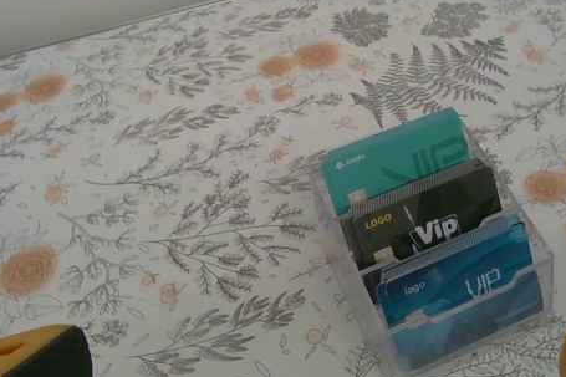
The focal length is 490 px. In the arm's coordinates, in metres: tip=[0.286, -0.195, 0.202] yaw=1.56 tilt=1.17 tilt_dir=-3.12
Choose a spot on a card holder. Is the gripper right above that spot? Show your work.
Card holder: at (427, 307)
Spot straight below the gripper: below the picture
Gap right in the picture ≈ 0.043 m
Gap up in the picture ≈ 0.080 m
Picture right, in the arm's axes = (cos(yaw), sin(yaw)) = (cos(1.56), sin(1.56)) = (0.011, 1.000)
Picture up, in the arm's axes = (-sin(yaw), cos(yaw)) = (-1.000, 0.011)
Move = gap right × picture right + gap up × picture up = 0.043 × (0.011, 1.000) + 0.080 × (-1.000, 0.011) = (-0.080, 0.044) m
New position = tip + move = (0.286, -0.195) + (-0.080, 0.044) = (0.206, -0.151) m
Distance to move = √((-0.080)² + 0.044²) = 0.091 m
Lined up (within 0.02 m)? 0.091 ≥ 0.02, so no
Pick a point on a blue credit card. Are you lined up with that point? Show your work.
Blue credit card: at (472, 266)
Spot straight below the gripper: below the picture
Gap right in the picture ≈ 0.069 m
Gap up in the picture ≈ 0.099 m
Picture right, in the arm's axes = (cos(yaw), sin(yaw)) = (cos(1.56), sin(1.56)) = (0.011, 1.000)
Picture up, in the arm's axes = (-sin(yaw), cos(yaw)) = (-1.000, 0.011)
Move = gap right × picture right + gap up × picture up = 0.069 × (0.011, 1.000) + 0.099 × (-1.000, 0.011) = (-0.098, 0.070) m
New position = tip + move = (0.286, -0.195) + (-0.098, 0.070) = (0.188, -0.125) m
Distance to move = √((-0.098)² + 0.070²) = 0.120 m
Lined up (within 0.02 m)? 0.120 ≥ 0.02, so no
